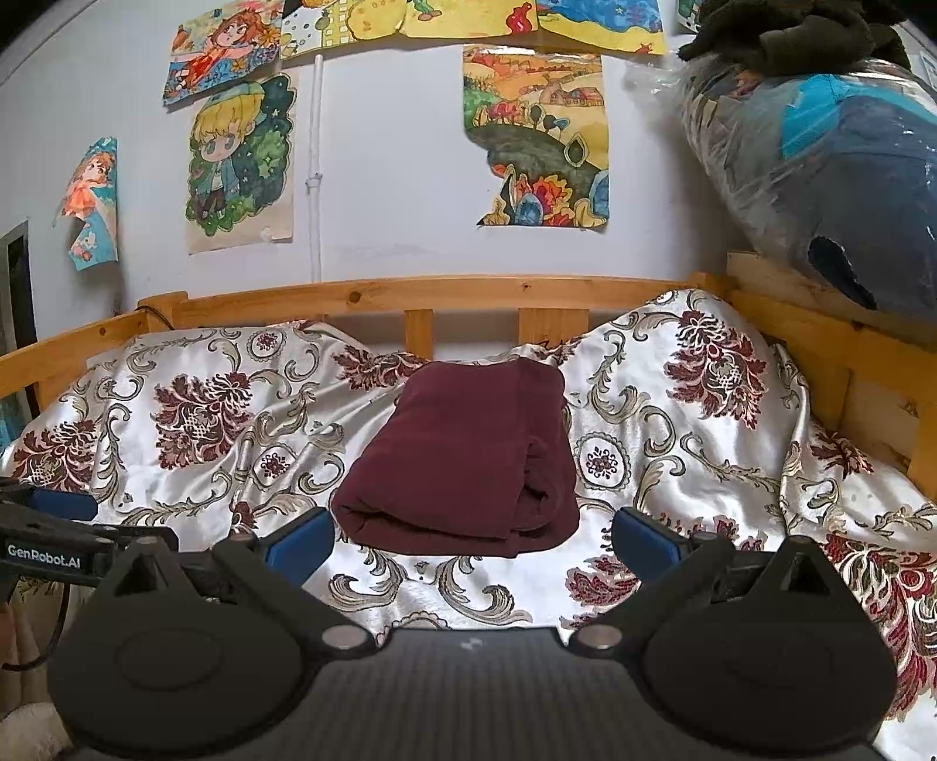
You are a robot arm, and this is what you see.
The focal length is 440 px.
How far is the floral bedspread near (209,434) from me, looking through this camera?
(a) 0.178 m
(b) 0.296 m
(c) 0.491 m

(c)

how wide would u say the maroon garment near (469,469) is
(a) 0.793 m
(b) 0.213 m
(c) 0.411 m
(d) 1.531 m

(b)

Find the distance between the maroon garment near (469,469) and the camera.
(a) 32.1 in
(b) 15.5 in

(b)

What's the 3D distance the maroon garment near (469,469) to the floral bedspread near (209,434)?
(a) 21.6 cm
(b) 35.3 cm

(b)

